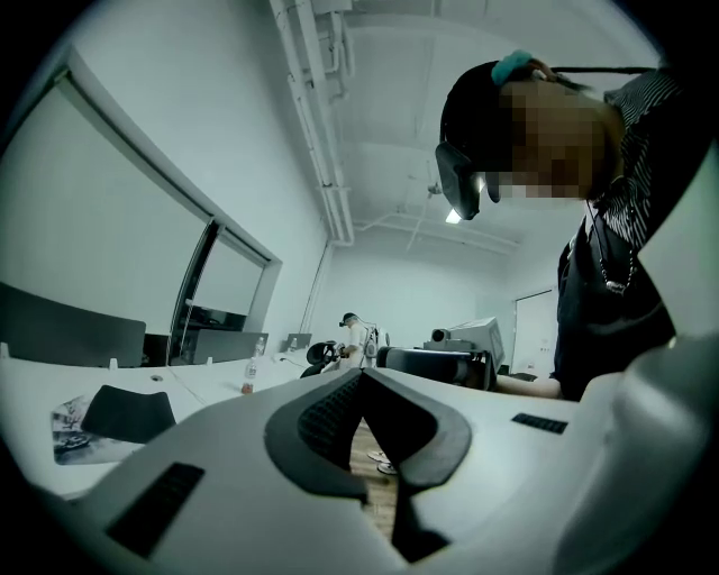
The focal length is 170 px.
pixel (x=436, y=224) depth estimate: 236 cm
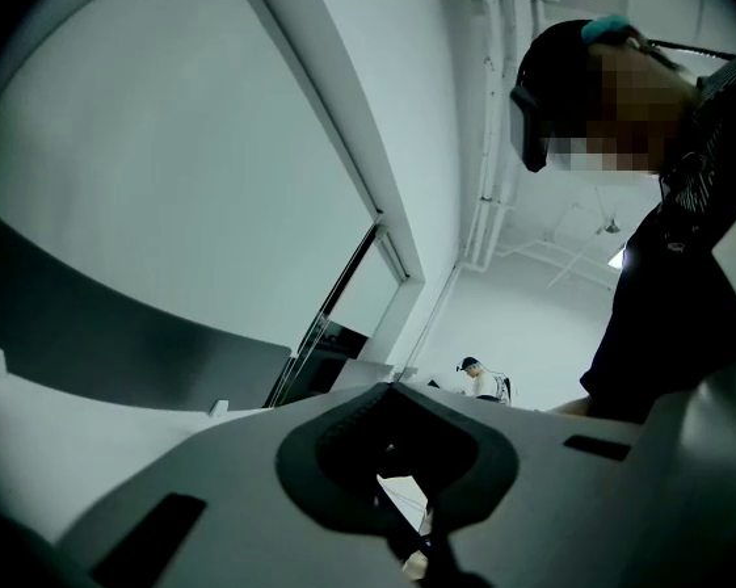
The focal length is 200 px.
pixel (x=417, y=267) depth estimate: 125 cm
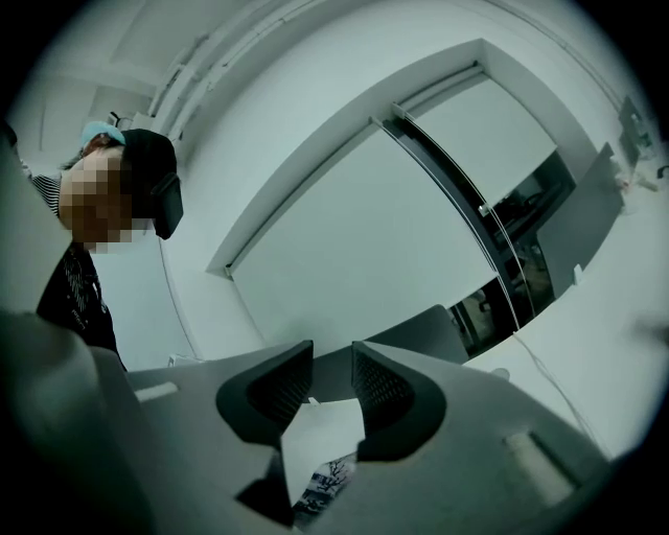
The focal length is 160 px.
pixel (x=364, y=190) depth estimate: 57 cm
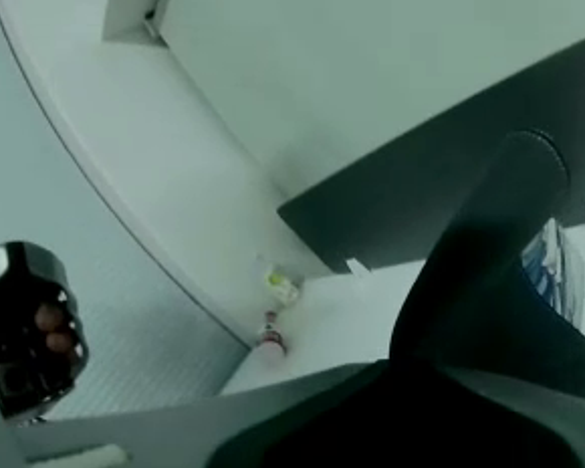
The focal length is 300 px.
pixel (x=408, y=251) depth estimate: 53 cm
